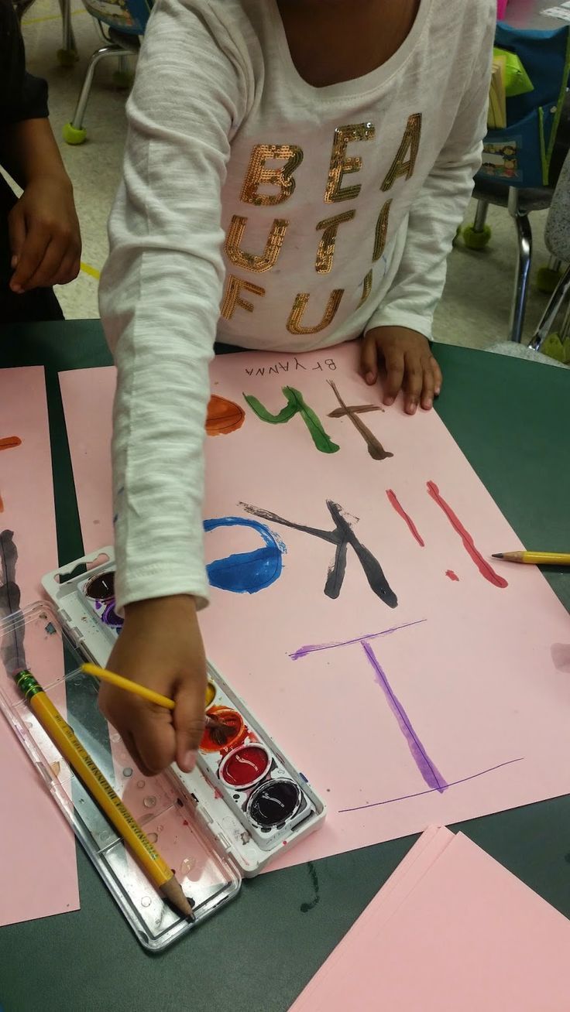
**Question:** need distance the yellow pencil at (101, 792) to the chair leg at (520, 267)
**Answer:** approximately 112 cm

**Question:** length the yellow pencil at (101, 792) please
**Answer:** approximately 16 cm

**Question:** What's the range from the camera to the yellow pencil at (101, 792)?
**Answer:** approximately 60 cm

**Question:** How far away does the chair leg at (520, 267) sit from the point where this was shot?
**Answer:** approximately 153 cm

